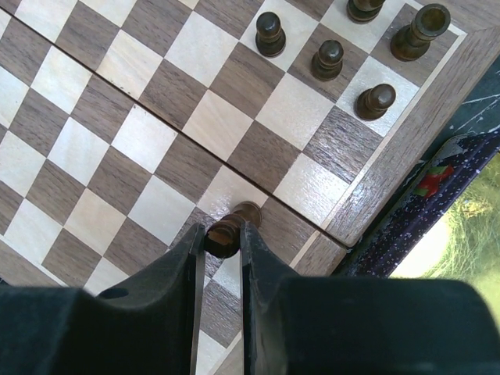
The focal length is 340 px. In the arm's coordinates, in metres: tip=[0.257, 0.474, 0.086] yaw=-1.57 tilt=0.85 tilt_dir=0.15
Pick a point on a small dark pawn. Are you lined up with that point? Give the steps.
Small dark pawn: at (328, 58)
Where the gripper would land if lowered vertically: (222, 231)
Offset right in the picture ≈ 0.047 m
Offset up in the picture ≈ 0.077 m
Picture right, in the arm's axes = (cos(yaw), sin(yaw)) = (cos(-1.57), sin(-1.57)) = (0.001, -1.000)
Picture up, in the arm's axes = (-sin(yaw), cos(yaw)) = (1.000, 0.001)
Move = offset right * picture right + offset up * picture up = 0.047 * (0.001, -1.000) + 0.077 * (1.000, 0.001) = (0.077, -0.047) m
Target = tip + move = (0.257, 0.474) + (0.077, -0.047) = (0.334, 0.427) m
Distance to move = sqrt(0.077^2 + (-0.047)^2) = 0.090 m
Lined up (within 0.02 m)? 0.090 >= 0.02, so no
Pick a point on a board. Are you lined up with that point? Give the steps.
Board: at (107, 119)
Where the gripper would land if lowered vertically: (222, 231)
Offset right in the picture ≈ -0.075 m
Offset up in the picture ≈ 0.058 m
Picture right, in the arm's axes = (cos(yaw), sin(yaw)) = (cos(-1.57), sin(-1.57)) = (0.001, -1.000)
Picture up, in the arm's axes = (-sin(yaw), cos(yaw)) = (1.000, 0.001)
Move = offset right * picture right + offset up * picture up = -0.075 * (0.001, -1.000) + 0.058 * (1.000, 0.001) = (0.058, 0.075) m
Target = tip + move = (0.257, 0.474) + (0.058, 0.075) = (0.315, 0.549) m
Distance to move = sqrt(0.058^2 + 0.075^2) = 0.095 m
Lined up (within 0.02 m)? 0.095 >= 0.02, so no
